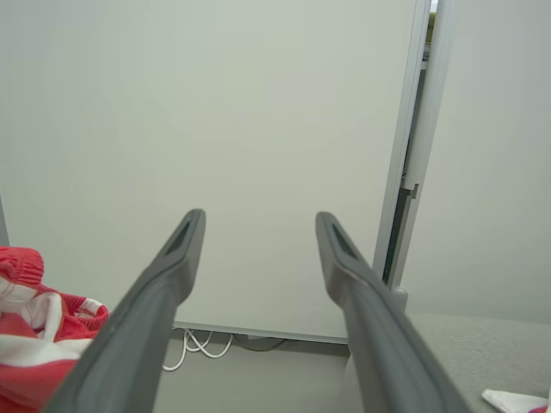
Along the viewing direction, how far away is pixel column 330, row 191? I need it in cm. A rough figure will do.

64

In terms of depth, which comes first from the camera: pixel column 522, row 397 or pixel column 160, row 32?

pixel column 522, row 397

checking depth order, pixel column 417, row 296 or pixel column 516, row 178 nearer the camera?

pixel column 516, row 178

